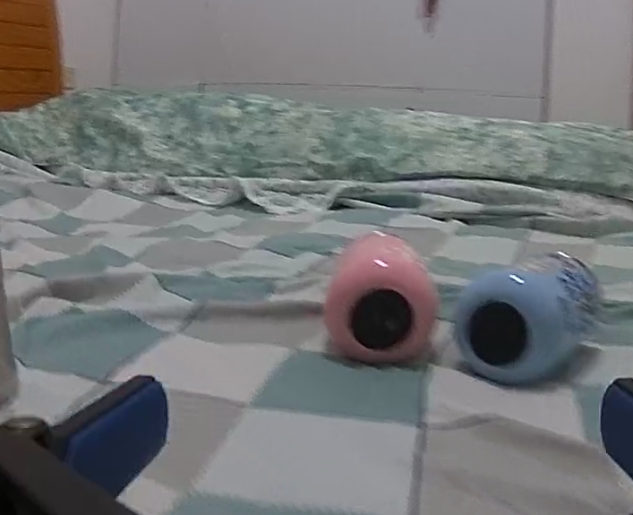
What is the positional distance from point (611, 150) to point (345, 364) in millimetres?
812

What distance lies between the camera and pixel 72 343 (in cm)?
48.2

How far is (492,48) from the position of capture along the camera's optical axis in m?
2.190

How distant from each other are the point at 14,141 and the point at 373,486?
135.8cm

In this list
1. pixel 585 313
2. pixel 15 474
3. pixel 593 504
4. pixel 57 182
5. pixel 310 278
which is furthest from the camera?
pixel 57 182

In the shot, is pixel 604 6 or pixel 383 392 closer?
pixel 383 392

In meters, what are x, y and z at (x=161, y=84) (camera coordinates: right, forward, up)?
(-0.652, 2.652, 0.706)

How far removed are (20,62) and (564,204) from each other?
1866mm

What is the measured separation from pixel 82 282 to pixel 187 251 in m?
0.223

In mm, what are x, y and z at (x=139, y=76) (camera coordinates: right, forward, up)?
(-761, 2678, 751)

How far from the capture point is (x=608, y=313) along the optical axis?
22.04 inches

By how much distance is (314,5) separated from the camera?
2372 mm

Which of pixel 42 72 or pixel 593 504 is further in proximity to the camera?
pixel 42 72

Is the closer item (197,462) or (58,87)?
(197,462)

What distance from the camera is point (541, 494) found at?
287 millimetres

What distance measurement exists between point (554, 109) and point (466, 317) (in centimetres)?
193.7

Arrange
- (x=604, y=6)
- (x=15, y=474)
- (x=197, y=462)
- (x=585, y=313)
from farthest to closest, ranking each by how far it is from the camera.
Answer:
1. (x=604, y=6)
2. (x=585, y=313)
3. (x=197, y=462)
4. (x=15, y=474)

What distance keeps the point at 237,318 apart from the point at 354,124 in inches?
30.93

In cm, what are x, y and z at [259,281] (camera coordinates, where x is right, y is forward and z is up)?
(-5.9, 68.6, -2.5)

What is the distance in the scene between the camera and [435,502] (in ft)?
0.959

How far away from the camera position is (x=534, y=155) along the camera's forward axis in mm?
1081

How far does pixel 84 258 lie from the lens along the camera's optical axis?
2.436 ft

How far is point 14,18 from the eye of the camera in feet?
6.606
